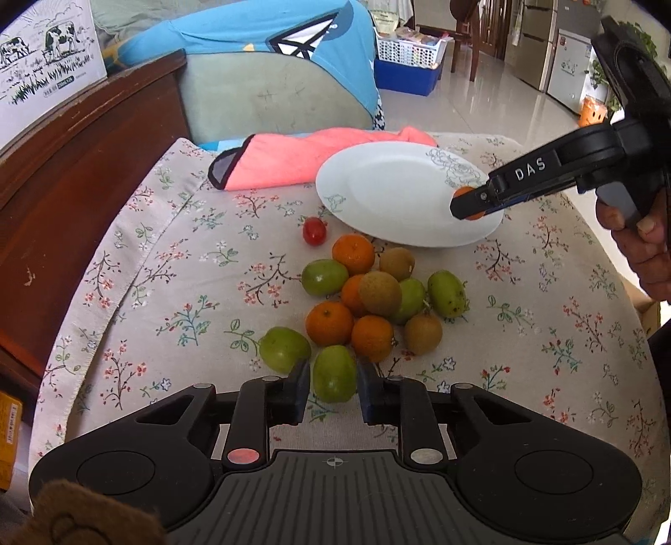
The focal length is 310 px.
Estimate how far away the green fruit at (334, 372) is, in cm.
15.5
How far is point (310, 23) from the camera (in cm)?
32.3
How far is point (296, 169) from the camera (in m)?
0.338
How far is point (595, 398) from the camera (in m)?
0.173
